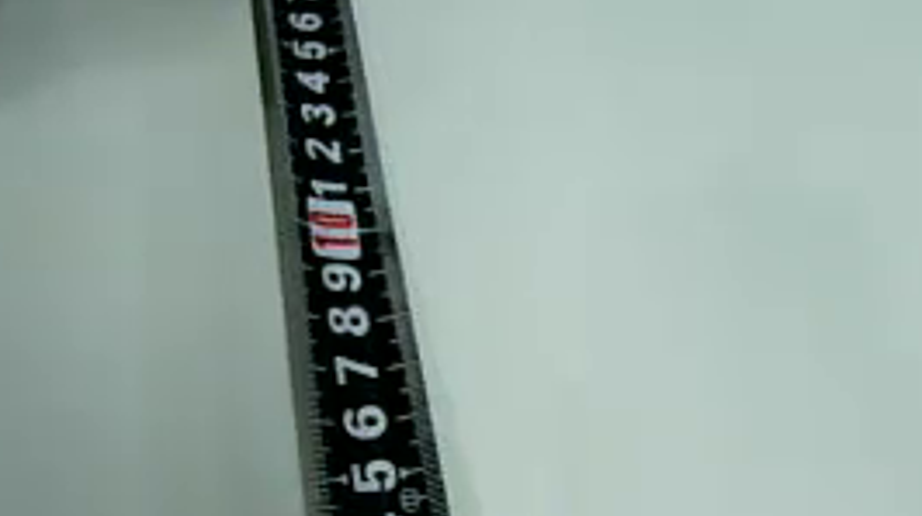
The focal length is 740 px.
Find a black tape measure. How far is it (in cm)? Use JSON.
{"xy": [376, 503], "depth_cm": 11.9}
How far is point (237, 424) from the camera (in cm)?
14.4
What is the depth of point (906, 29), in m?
0.173
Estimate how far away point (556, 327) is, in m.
0.148
